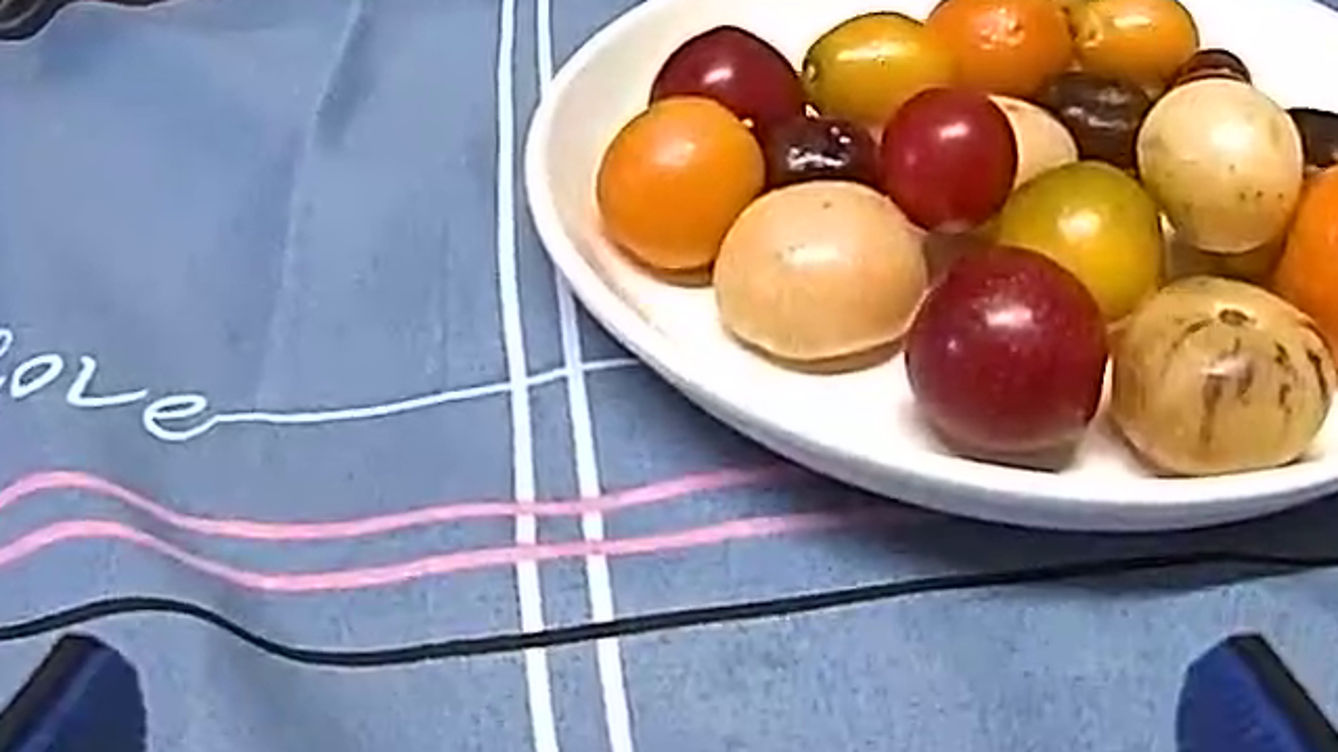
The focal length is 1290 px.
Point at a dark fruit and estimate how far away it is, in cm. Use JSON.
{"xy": [1010, 340], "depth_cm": 23.3}
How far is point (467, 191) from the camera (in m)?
0.347
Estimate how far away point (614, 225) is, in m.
0.293
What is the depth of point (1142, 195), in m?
0.267
